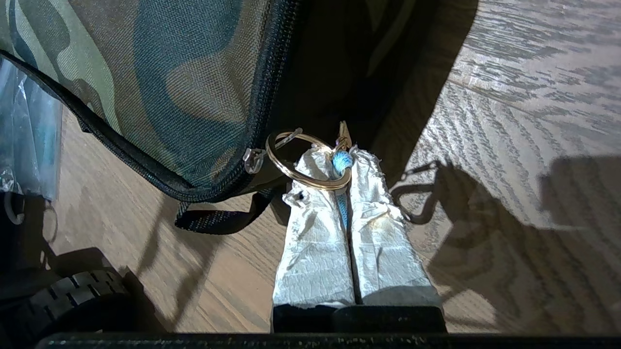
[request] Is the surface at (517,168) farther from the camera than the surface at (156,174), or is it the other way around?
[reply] the surface at (517,168)
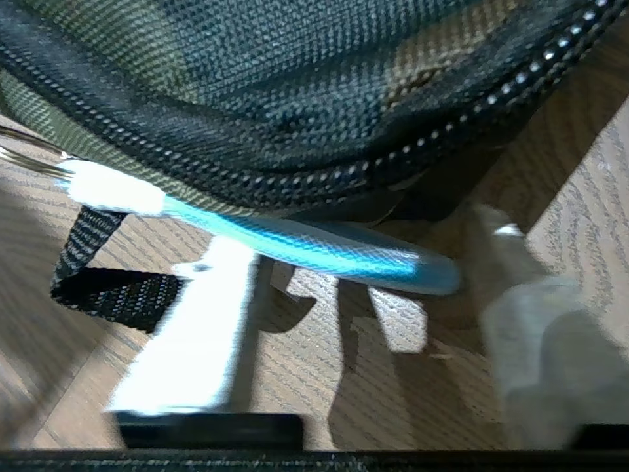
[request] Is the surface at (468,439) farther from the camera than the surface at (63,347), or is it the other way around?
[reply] the surface at (63,347)
